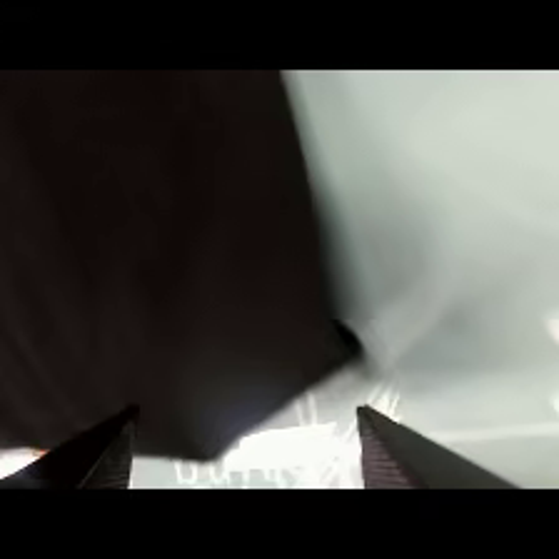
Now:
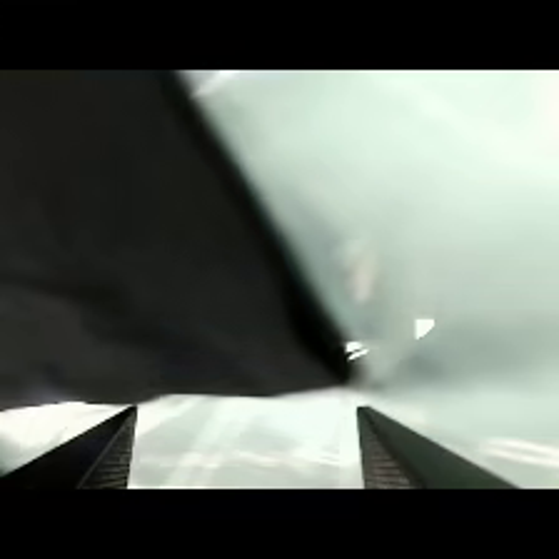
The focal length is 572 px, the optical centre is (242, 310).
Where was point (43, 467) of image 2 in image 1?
on the gripper
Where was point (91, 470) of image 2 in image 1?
on the gripper
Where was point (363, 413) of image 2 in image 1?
on the gripper
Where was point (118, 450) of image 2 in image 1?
on the gripper
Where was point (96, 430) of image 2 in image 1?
on the gripper
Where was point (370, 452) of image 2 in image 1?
on the gripper
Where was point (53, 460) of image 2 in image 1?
on the gripper
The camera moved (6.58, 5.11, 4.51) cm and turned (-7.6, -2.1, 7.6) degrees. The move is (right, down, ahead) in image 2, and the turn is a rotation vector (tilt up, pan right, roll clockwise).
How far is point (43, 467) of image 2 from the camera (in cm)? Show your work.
Match in image 1: it moves with the camera, so can't triangulate
Depth ≈ 14.2 cm
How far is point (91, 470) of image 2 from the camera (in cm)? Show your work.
Match in image 1: it moves with the camera, so can't triangulate
Depth ≈ 15.0 cm
